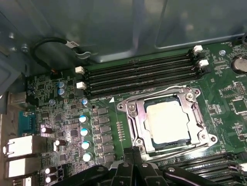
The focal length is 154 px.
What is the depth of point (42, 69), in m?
0.187
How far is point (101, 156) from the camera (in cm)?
16.6
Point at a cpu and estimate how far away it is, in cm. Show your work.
Location: (168, 122)
Edges: (164, 102), (172, 142)
Apparent size = √((172 − 164)² + (142 − 102)²) = 41 px
Actual size ≈ 4.4 cm
Distance = focal length × actual size / apparent size = 154 × 4.4 / 41 = 16.5 cm
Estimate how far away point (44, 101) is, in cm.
18.8
